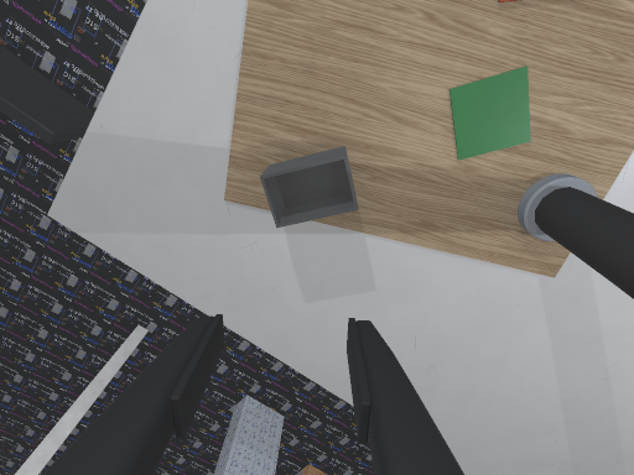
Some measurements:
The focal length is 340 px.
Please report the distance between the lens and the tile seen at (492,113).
41.2 cm
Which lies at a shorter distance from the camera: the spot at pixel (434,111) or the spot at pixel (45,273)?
the spot at pixel (434,111)
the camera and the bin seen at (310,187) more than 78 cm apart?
no
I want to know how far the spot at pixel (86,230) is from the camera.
51.6 cm
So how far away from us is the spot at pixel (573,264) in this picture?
49.4 cm
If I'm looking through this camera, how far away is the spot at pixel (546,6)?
36.7 cm
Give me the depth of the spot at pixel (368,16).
38.0 cm
